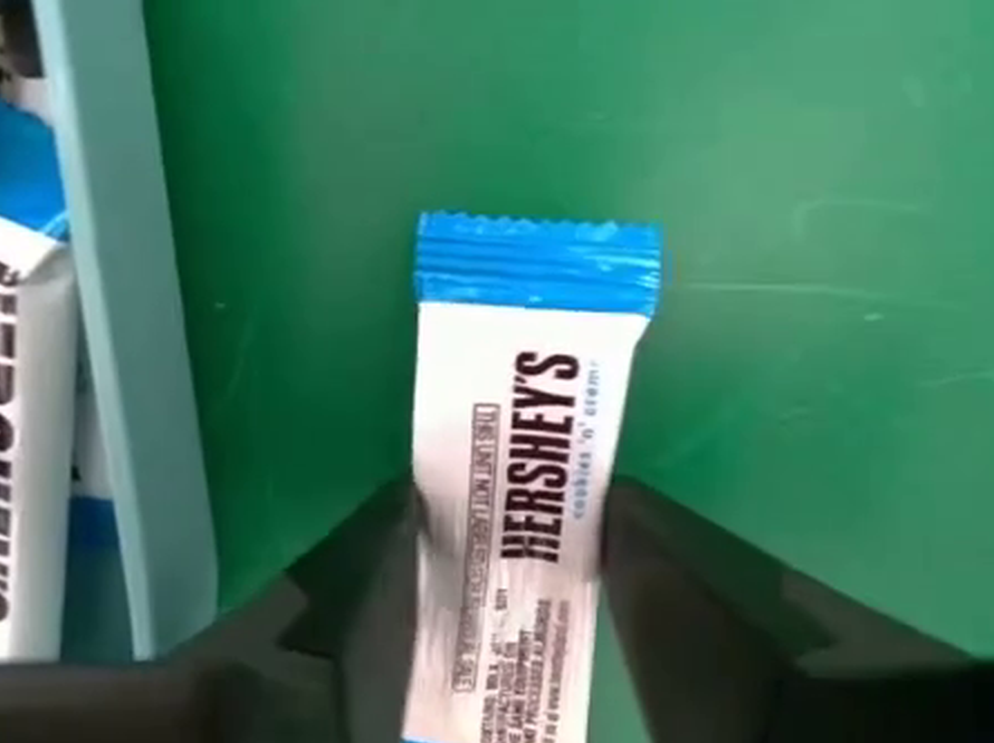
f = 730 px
Sideways distance, fingertips to the teal tray at (x=123, y=335)? Don't use digits.
=> left by forty-five millimetres
How far is the blue-and-white wrapped candy at (x=526, y=514) from the end of the gripper fingers? Don't use digits.
=> seven millimetres
wrist view, how much up or down to line the jaws with the teal tray at (x=123, y=335)? Don't use digits.
=> up by thirty-four millimetres
